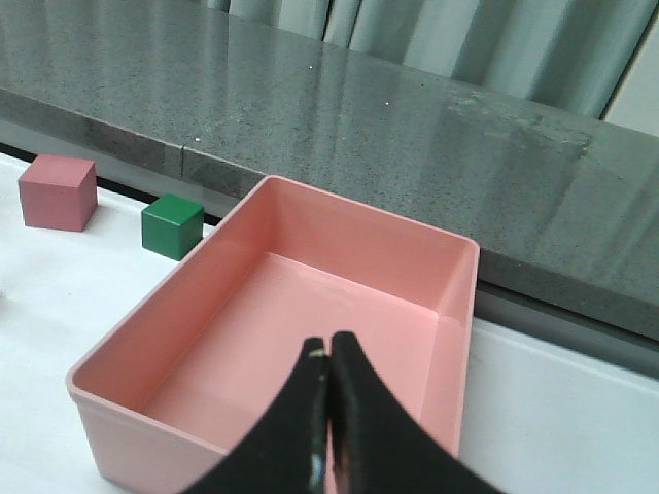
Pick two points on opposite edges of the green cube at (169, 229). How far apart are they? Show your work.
True span ≈ 6.6 cm
Endpoints: (161, 254), (180, 198)
Span in the image = √((180 − 161)² + (254 − 198)²) = 59 px
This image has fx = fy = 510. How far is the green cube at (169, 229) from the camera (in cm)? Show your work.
Depth = focal length × true span ÷ span in the image = 510 × 6.6 ÷ 59 = 57.1 cm
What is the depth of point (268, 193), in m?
0.55
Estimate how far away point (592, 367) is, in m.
0.56
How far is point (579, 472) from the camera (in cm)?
44.1
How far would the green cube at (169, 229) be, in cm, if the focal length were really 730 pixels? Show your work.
Depth = focal length × true span ÷ span in the image = 730 × 6.6 ÷ 59 = 81.7 cm
